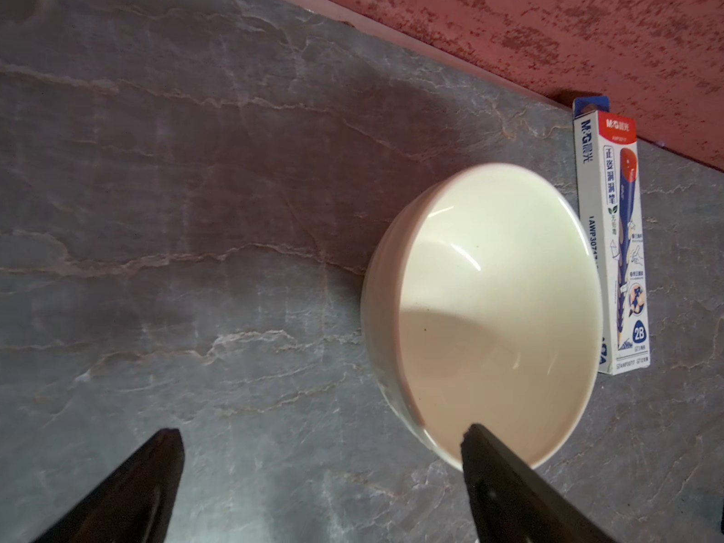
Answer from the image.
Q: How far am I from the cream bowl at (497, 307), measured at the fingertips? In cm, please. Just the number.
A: 12.3
